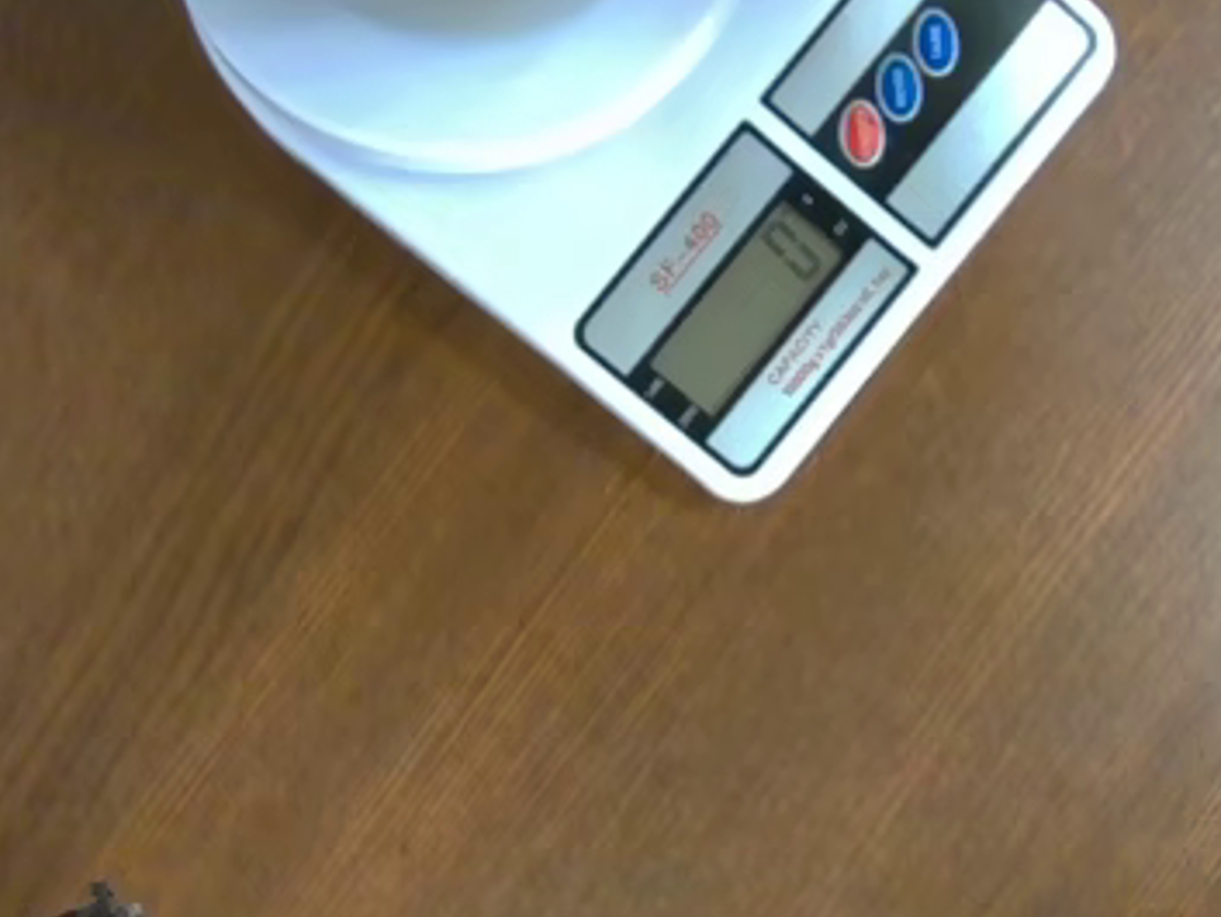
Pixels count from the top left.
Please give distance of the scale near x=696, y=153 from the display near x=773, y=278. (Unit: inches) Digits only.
1.4
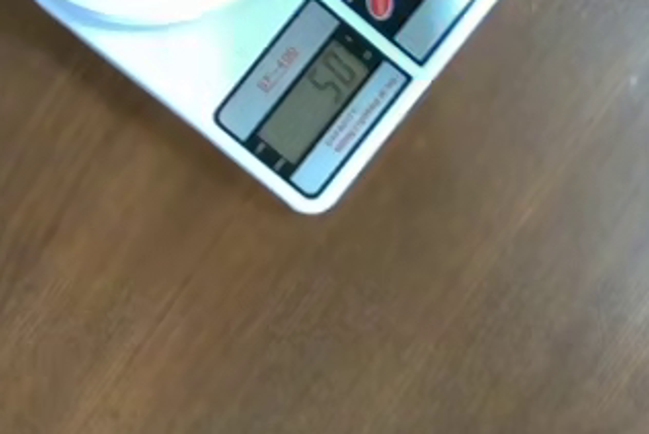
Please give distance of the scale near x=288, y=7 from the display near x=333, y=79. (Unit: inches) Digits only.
1.4
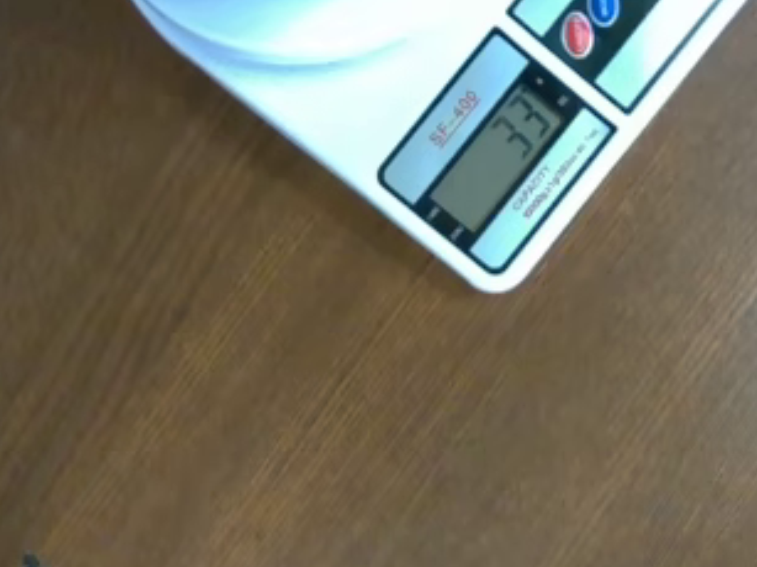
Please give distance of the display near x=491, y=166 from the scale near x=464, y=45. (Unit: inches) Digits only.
1.7
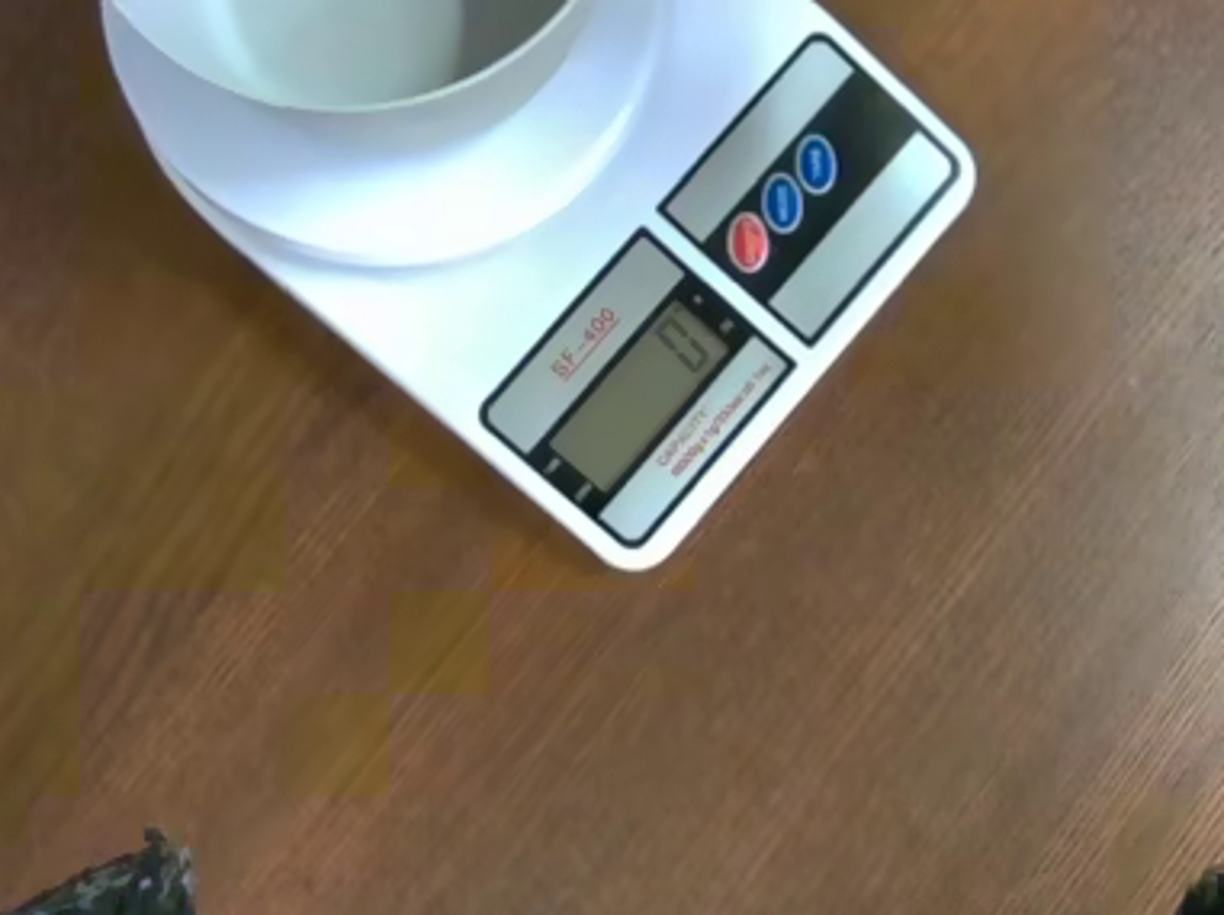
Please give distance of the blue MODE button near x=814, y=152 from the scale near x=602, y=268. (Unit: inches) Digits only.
2.6
